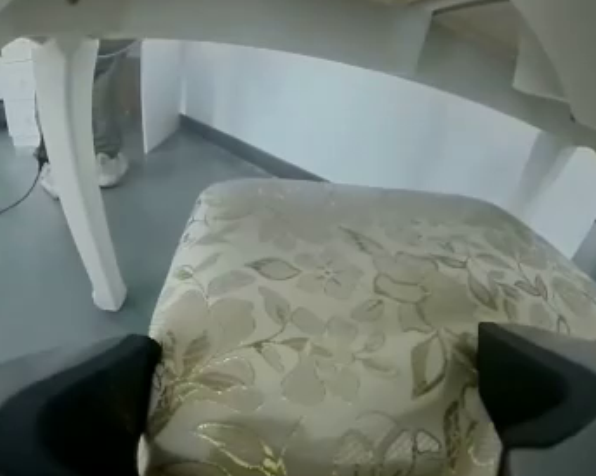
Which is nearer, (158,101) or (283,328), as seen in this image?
(283,328)

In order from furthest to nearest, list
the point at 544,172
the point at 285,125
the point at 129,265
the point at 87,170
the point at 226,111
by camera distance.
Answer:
the point at 226,111 → the point at 285,125 → the point at 129,265 → the point at 544,172 → the point at 87,170

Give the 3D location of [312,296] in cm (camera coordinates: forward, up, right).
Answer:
(10.7, -2.4, 0.6)

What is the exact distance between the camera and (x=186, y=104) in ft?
5.455

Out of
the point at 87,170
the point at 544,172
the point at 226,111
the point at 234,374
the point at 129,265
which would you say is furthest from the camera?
the point at 226,111

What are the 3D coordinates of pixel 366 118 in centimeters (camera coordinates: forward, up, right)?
(90.2, 45.2, 25.7)

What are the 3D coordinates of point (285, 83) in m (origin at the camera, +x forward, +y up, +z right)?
(1.083, 0.710, -0.069)

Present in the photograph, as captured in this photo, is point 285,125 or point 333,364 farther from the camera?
point 285,125

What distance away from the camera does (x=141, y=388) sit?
75 mm

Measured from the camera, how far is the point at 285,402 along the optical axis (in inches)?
3.19

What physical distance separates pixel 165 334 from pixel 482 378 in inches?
4.79

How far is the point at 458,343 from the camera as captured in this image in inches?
3.85

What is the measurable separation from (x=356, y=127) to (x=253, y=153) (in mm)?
642

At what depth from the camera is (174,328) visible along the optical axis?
0.321 feet

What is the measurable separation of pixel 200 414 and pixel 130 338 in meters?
0.035

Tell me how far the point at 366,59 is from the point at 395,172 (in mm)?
699

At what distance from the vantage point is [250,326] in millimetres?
100

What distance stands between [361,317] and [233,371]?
0.173ft

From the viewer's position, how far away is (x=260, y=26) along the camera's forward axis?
9.16 inches

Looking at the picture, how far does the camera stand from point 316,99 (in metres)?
1.011

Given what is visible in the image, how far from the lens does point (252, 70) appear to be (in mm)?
1177

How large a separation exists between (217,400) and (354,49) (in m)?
0.338

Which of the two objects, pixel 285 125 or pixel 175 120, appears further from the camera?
pixel 175 120
